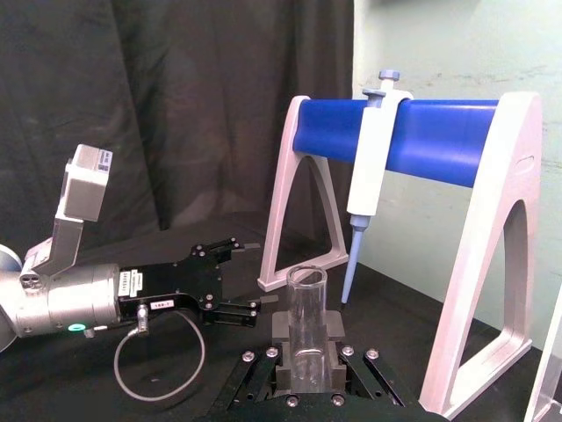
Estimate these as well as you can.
Checking the tube located at column 307, row 303 against the surface at column 516, row 72, the one with less depth is the tube located at column 307, row 303.
The depth at the surface at column 82, row 209 is 9.6 inches.
The surface at column 71, row 79 has a depth from the camera of 23.0 inches.
As for the surface at column 35, row 354 and the surface at column 456, row 309, the farther away is the surface at column 35, row 354.
